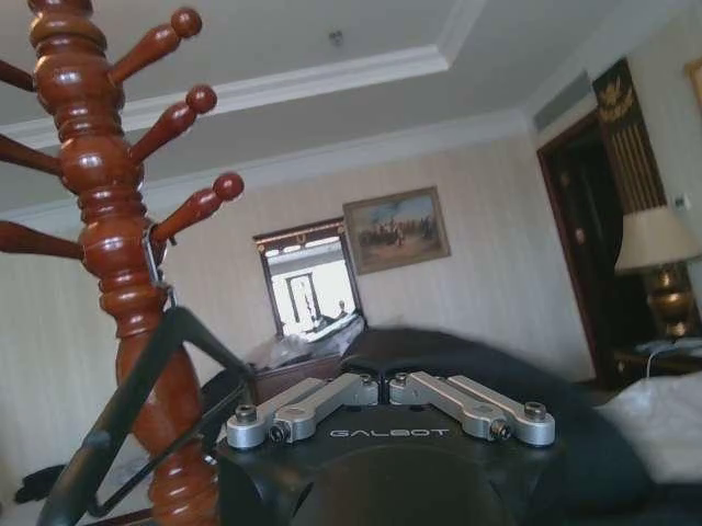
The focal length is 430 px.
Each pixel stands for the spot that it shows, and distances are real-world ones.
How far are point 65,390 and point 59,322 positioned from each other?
532mm

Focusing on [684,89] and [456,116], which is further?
[456,116]

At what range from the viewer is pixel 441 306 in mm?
3627

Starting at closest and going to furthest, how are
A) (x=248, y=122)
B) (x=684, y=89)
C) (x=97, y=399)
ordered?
1. (x=684, y=89)
2. (x=248, y=122)
3. (x=97, y=399)

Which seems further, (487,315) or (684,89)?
(487,315)

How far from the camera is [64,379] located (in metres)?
3.349

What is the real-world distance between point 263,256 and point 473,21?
2192 millimetres

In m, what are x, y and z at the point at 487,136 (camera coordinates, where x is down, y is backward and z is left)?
(-1.166, -3.780, -1.180)

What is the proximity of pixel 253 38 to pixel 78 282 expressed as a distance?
8.011 ft

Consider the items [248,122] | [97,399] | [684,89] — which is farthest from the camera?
[97,399]

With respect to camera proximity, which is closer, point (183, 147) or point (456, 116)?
point (183, 147)

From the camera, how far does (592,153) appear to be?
348.3 cm

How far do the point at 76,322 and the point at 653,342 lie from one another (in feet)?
13.057

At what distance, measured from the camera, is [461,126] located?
3.768 m

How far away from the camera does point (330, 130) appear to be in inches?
130.34

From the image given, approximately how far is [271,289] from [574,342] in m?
2.593

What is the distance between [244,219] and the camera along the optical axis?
3.563m

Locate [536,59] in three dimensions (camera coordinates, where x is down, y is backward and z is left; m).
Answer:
(-1.437, -2.937, -1.259)

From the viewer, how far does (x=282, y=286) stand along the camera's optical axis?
3488mm

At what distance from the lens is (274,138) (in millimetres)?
3199

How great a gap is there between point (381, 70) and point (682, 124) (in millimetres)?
1724

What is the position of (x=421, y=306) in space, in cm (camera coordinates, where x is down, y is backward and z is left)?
(31.0, -361.2, -57.3)

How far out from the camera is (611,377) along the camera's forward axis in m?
3.546
